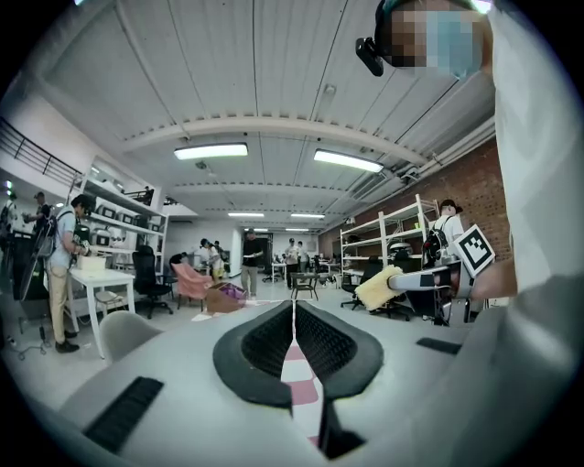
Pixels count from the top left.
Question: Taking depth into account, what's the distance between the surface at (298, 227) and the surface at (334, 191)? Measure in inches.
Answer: approx 83.5 inches

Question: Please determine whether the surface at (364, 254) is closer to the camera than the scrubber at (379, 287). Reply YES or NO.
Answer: NO

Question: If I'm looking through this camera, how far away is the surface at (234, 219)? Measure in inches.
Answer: Somewhere near 201.4 inches.

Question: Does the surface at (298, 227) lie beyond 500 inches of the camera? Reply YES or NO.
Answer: NO

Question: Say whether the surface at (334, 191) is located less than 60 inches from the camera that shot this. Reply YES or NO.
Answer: NO

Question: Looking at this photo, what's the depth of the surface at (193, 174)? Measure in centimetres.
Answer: The camera is 282.0 centimetres from the surface at (193, 174).

